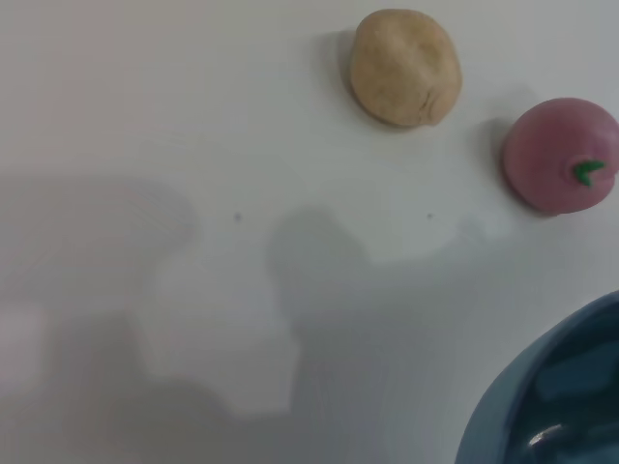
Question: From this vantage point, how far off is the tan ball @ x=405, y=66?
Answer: About 30.2 cm.

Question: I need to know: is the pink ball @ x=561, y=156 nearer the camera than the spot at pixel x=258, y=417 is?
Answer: No.

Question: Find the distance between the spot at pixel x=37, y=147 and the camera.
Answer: About 24.8 cm.

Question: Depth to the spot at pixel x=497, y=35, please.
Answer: About 40.0 cm.

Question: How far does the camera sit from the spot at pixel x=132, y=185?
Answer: About 25.8 cm.

